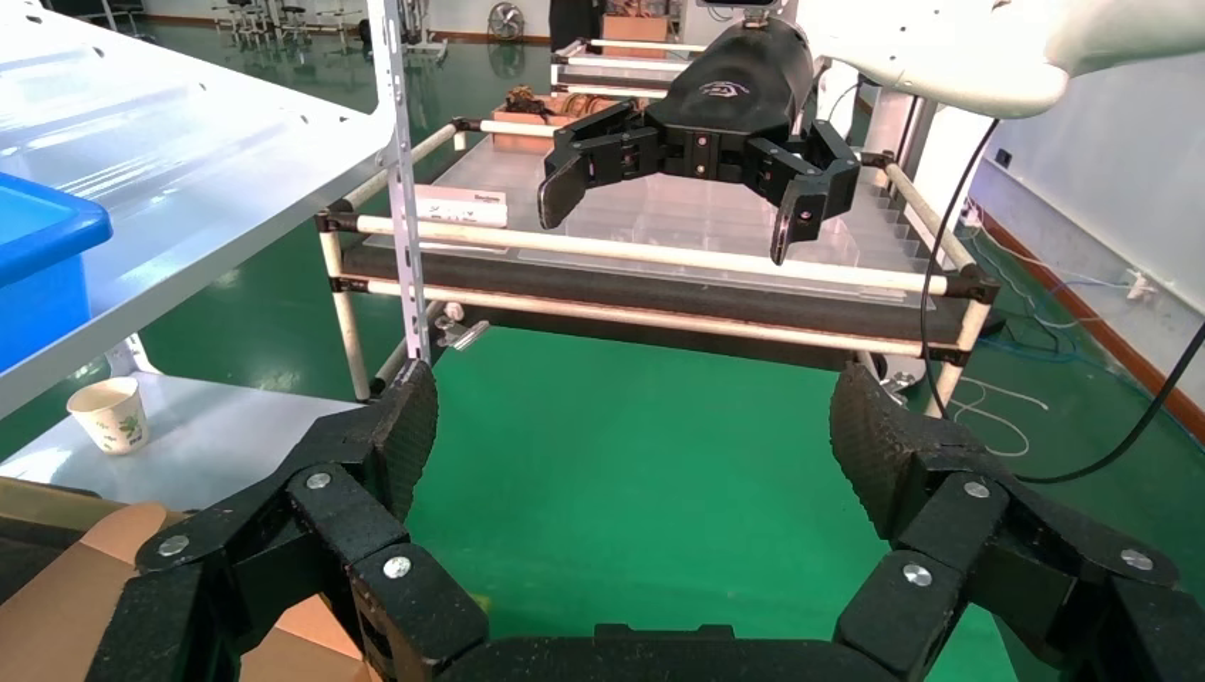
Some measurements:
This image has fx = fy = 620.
The longest measurement of the paper cup at column 107, row 404 is around 0.090 m.
